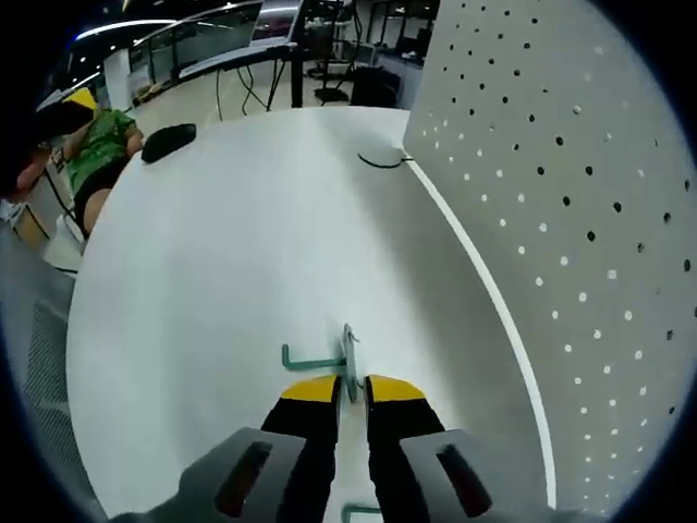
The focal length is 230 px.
Input: Can you tell how far the white table at column 218, row 239 is from the camera?
Output: approximately 0.163 metres
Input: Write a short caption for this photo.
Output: Gripper reaching for a green hook
Input: What depth does the camera see pixel column 198, row 338 at?
Output: approximately 0.121 metres
Input: what's the real distance pixel column 241, row 98 to the white table at column 218, row 239
Output: approximately 3.494 metres
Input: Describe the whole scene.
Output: A gripper with two fingers reaches down over a white table toward a small green hook-like piece. A pale panel dotted with rows of holes stands along the right side. In the background are a seated person, desks and cables in an indoor workspace.
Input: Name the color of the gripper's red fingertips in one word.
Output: Yellow
